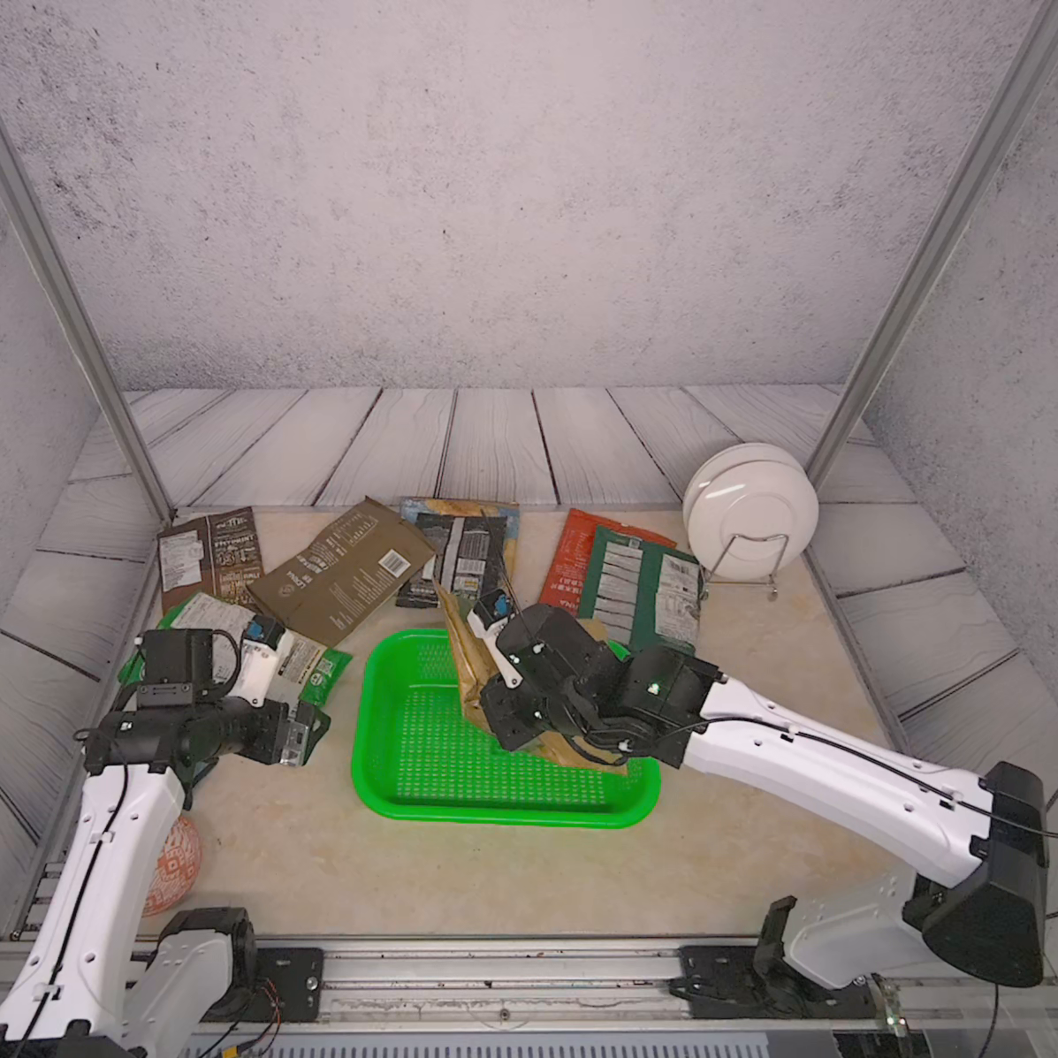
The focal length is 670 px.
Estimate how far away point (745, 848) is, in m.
0.84
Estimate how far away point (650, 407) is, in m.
1.10
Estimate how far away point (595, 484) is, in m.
1.23
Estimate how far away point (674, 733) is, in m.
0.48
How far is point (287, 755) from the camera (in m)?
0.71
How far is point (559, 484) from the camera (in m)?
1.23
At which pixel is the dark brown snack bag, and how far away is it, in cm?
(206, 552), 115.1 cm
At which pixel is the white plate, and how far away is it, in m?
(751, 510), 1.023 m
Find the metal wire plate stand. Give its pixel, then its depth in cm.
(773, 583), 109.3 cm
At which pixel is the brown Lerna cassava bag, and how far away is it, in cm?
(327, 586), 108.4 cm
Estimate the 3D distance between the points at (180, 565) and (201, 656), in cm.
55.4
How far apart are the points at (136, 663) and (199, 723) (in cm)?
8.6
